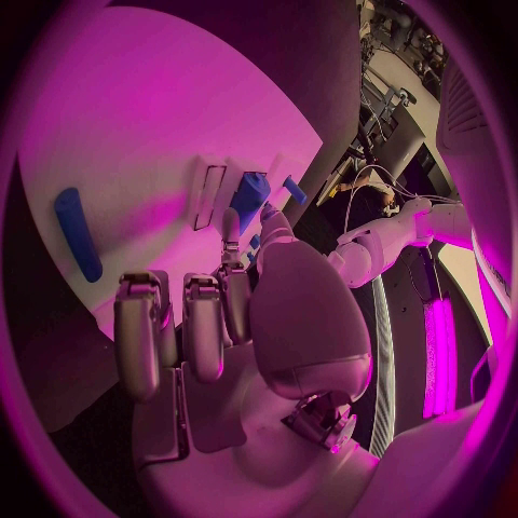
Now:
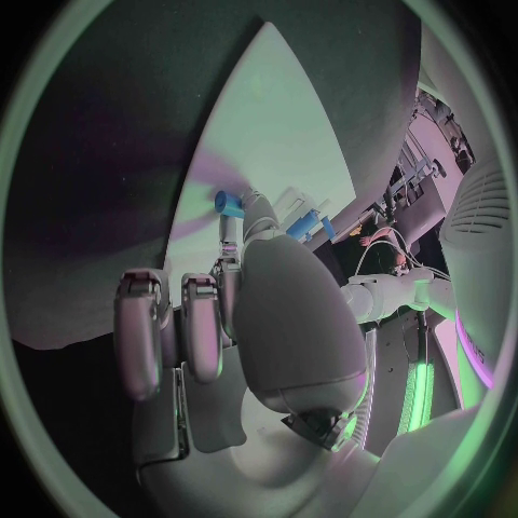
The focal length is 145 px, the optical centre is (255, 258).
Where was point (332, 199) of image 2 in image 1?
[288, 151]
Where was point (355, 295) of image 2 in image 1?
[348, 256]
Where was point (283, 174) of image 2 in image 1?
[165, 145]
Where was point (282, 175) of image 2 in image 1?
[164, 148]
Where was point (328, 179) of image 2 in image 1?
[263, 123]
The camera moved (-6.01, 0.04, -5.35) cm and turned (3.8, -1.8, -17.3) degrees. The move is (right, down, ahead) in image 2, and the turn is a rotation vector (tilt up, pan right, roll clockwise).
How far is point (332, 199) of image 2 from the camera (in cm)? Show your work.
Match in image 1: (288, 151)
Lens distortion: too large to triangulate
Estimated depth ≈ 23.9 cm
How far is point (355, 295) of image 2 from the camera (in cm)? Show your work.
Match in image 1: (348, 256)
Lens distortion: too large to triangulate
Estimated depth ≈ 30.8 cm
